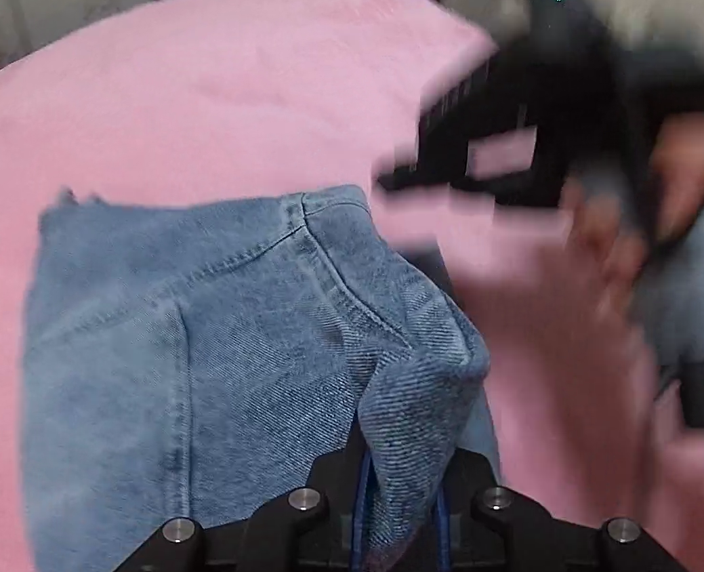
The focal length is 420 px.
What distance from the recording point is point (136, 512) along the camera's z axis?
0.452 ft

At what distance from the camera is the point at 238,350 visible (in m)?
0.170

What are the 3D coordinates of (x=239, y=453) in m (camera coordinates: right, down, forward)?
(-0.047, 0.066, 0.155)

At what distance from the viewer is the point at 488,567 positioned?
0.206 feet

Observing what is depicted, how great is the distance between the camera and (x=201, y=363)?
16.7 centimetres

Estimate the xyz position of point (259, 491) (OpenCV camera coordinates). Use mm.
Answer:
(-39, 80, 148)

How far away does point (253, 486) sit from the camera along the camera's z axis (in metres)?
0.149

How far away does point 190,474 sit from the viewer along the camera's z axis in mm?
148

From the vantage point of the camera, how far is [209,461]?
15.2 cm

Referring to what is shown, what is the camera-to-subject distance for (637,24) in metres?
0.800

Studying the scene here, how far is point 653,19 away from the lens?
0.749 m

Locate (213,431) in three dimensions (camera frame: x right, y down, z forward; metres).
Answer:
(-0.058, 0.058, 0.157)
